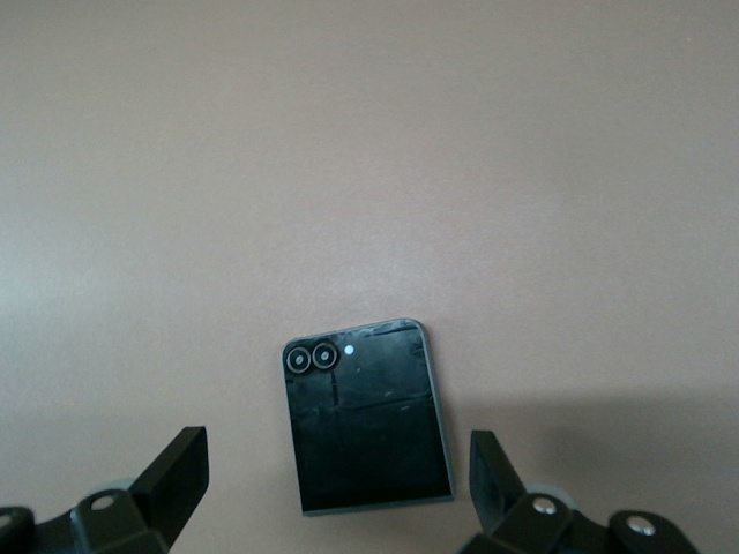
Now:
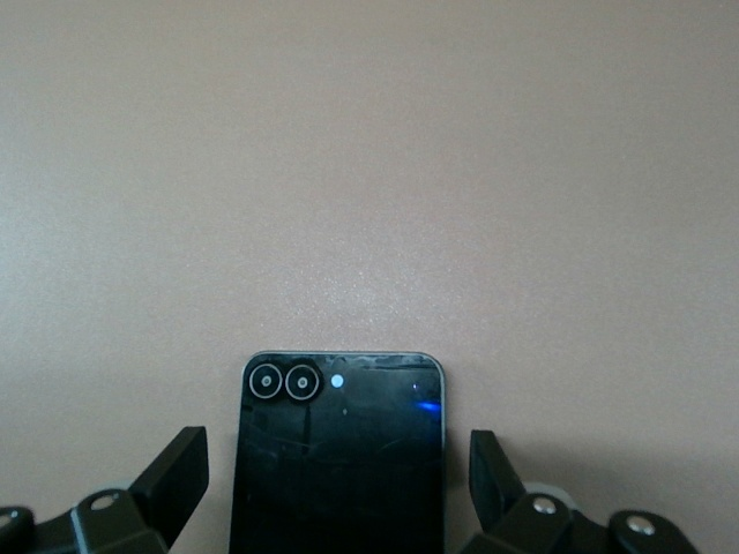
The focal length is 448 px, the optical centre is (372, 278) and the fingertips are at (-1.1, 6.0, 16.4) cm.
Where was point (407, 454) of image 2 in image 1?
[408, 392]
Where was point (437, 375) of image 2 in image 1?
[417, 332]
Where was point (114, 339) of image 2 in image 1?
[181, 353]
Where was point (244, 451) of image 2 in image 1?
[294, 412]
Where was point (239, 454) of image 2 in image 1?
[291, 415]
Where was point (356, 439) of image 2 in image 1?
[370, 388]
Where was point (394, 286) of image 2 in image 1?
[378, 273]
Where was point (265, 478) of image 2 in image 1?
[313, 427]
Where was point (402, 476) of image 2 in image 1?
[408, 409]
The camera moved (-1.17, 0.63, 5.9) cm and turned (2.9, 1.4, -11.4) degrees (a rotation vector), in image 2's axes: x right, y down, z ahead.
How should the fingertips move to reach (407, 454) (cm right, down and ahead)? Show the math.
In image 1: (408, 392)
Lens distortion: small
With the camera's turn undone = (408, 392) rotated by (-2.9, -1.4, 11.4) degrees = (372, 420)
Parallax in x = 372 - 407 = -35 px
Pixels from centre = 372 - 372 = 0 px
Depth = (focal length * move right - pixels from centre * move ahead) / parallax = (448 * (-1.17) - 0 * 5.9) / (-35) = (-524.16 - 0) / (-35) = -524.16 / (-35) = 15.0 cm
Right of the camera = (x - centre x) * depth / focal length = (407 - 372) * 15.0 / 448 = 1.2 cm
Down from the camera = (y - centre y) * depth / focal length = (454 - 278) * 15.0 / 448 = 5.9 cm
Offset = (right, down, depth) - fingertips = (1.2, 5.9, 15.0) - (-1.1, 6.0, 16.4) = (2.3, -0.1, -1.4) cm
Between the fingers? maybe
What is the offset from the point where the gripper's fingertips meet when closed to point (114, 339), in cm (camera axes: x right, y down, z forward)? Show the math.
In image 1: (181, 353)
Lens distortion: small
With the camera's turn undone = (181, 353) rotated by (-2.9, -1.4, 11.4) degrees = (153, 336)
Parallax in x = 153 - 114 = 39 px
Pixels from centre = 153 - 372 = -219 px
Depth = (focal length * move right - pixels from centre * move ahead) / parallax = (448 * (-1.17) - (-219) * 5.9) / 39 = (-524.16 - (-1292.1)) / 39 = 767.94 / 39 = 19.7 cm
Right of the camera = (x - centre x) * depth / focal length = (114 - 372) * 19.7 / 448 = -11.3 cm
Down from the camera = (y - centre y) * depth / focal length = (339 - 278) * 19.7 / 448 = 2.7 cm
Offset = (right, down, depth) - fingertips = (-11.3, 2.7, 19.7) - (-1.1, 6.0, 16.4) = (-10.2, -3.3, 3.3) cm
Between the fingers? no
